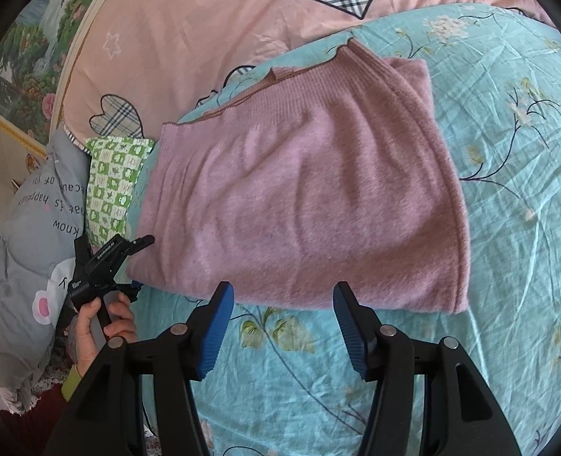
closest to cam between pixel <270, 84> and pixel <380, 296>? pixel <380, 296>
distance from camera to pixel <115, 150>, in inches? 18.7in
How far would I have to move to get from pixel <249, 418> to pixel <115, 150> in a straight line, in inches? 26.0in
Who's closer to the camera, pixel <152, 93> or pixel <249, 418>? pixel <249, 418>
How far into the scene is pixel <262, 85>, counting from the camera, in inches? 11.4in
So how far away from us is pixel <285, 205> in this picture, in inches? 8.2in
